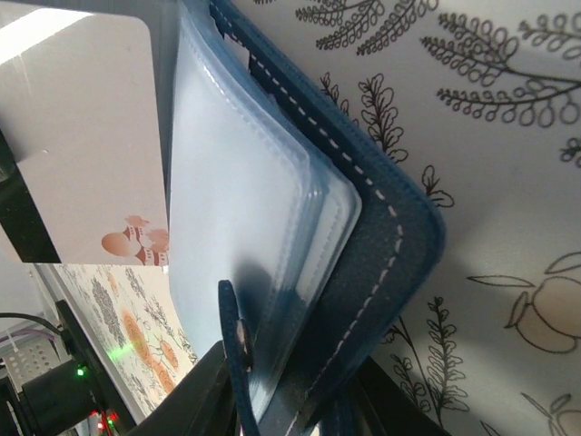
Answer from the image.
[request] What depth would a depth sensor at the camera report for the spot at <516, 314>?
[A] 92 mm [B] 61 mm
[reply] [B] 61 mm
[request] Give the 3D distance separating the spot at <274, 99> and the spot at <161, 254>.
[A] 125 mm [B] 81 mm
[reply] [B] 81 mm
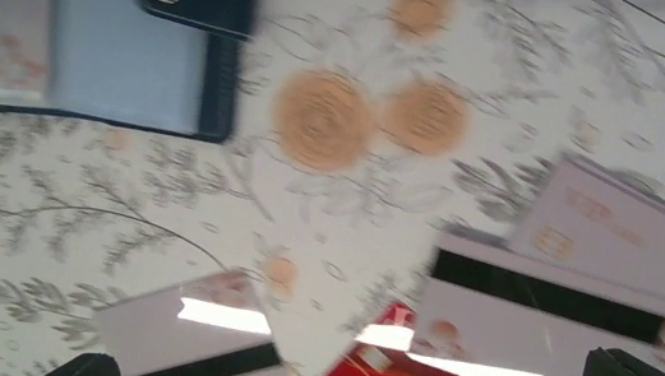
[request] What depth would a depth sensor at the camera report for the spot at <471, 224>?
[A] 207 mm [B] 99 mm [C] 432 mm
[reply] [A] 207 mm
[request] Give the 3D distance separating the spot at <471, 224> and the spot at <267, 94>.
[A] 331 mm [B] 94 mm [C] 620 mm [D] 177 mm
[reply] [B] 94 mm
